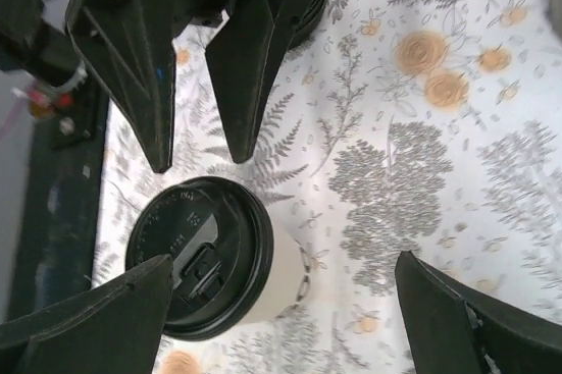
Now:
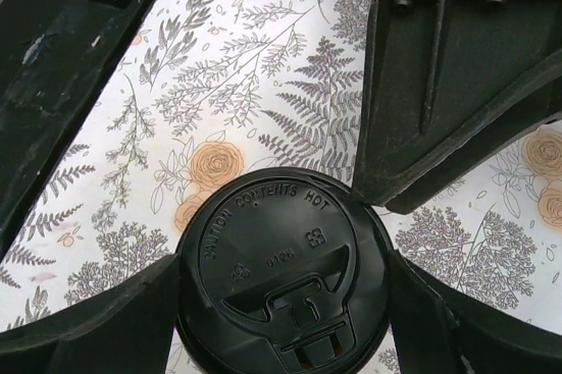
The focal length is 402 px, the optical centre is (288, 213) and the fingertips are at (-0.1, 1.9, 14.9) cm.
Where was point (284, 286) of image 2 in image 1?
[187, 259]
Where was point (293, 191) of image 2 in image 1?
[174, 198]
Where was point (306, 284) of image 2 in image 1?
[201, 252]
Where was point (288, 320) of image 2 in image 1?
[192, 279]
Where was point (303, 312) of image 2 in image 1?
[201, 269]
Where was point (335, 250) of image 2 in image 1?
[208, 221]
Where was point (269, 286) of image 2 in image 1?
[179, 264]
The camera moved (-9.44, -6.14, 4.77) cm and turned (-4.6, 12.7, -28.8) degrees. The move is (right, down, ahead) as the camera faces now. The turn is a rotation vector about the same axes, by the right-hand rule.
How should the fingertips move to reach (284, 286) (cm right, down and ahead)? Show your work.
In image 1: (187, 259)
Lens distortion: small
Without the rotation = (187, 259) rotated by (4.6, -12.7, 28.8) degrees = (86, 148)
Parallax in x = 86 - 284 = -198 px
Pixels from centre = 86 - 288 = -202 px
Depth = (focal length * move right - pixels from centre * move ahead) / parallax = (402 * (-9.44) - (-202) * 4.77) / (-198) = (-3794.88 - (-963.54)) / (-198) = -2831.34 / (-198) = 14.3 cm
Right of the camera = (x - centre x) * depth / focal length = (284 - 288) * 14.3 / 402 = -0.1 cm
Down from the camera = (y - centre y) * depth / focal length = (286 - 213) * 14.3 / 402 = 2.6 cm
From the fingertips = (right, down, depth) - fingertips = (-0.1, 2.6, 14.3) - (-0.1, 1.9, 14.9) = (0.0, 0.7, -0.6) cm
Between the fingers? yes
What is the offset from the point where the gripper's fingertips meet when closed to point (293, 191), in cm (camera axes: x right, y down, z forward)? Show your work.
In image 1: (174, 198)
Lens distortion: small
Without the rotation = (174, 198) rotated by (4.6, -12.7, 28.8) degrees = (104, 82)
Parallax in x = 104 - 293 = -189 px
Pixels from centre = 104 - 288 = -184 px
Depth = (focal length * move right - pixels from centre * move ahead) / parallax = (402 * (-9.44) - (-184) * 4.77) / (-189) = (-3794.88 - (-877.68)) / (-189) = -2917.2 / (-189) = 15.4 cm
Right of the camera = (x - centre x) * depth / focal length = (293 - 288) * 15.4 / 402 = 0.2 cm
Down from the camera = (y - centre y) * depth / focal length = (191 - 213) * 15.4 / 402 = -0.8 cm
From the fingertips = (right, down, depth) - fingertips = (0.2, -0.8, 15.4) - (-0.1, 1.9, 14.9) = (0.3, -2.7, 0.5) cm
Between the fingers? no
